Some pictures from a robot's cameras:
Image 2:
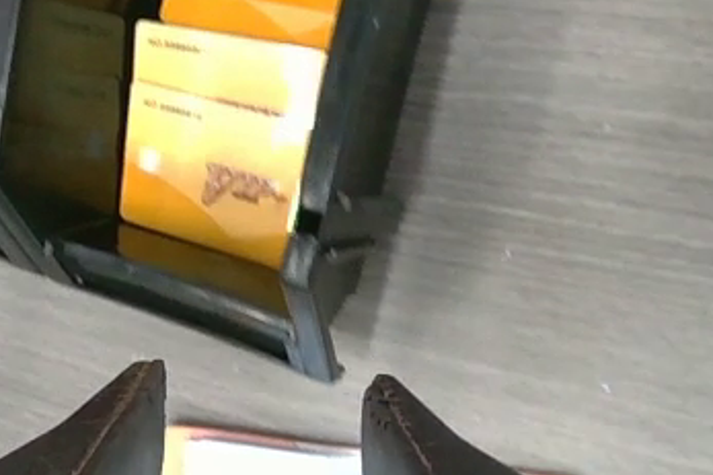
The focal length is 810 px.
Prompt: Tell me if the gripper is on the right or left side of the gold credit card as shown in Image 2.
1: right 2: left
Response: 1

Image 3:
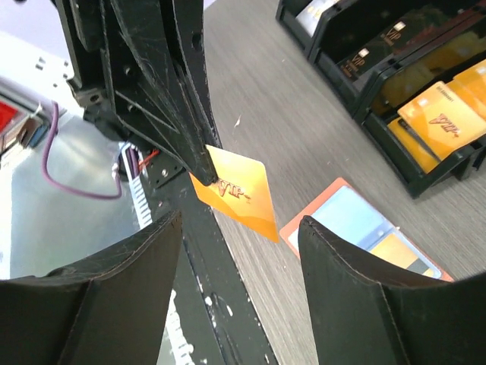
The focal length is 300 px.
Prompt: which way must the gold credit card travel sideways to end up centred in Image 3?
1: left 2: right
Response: 1

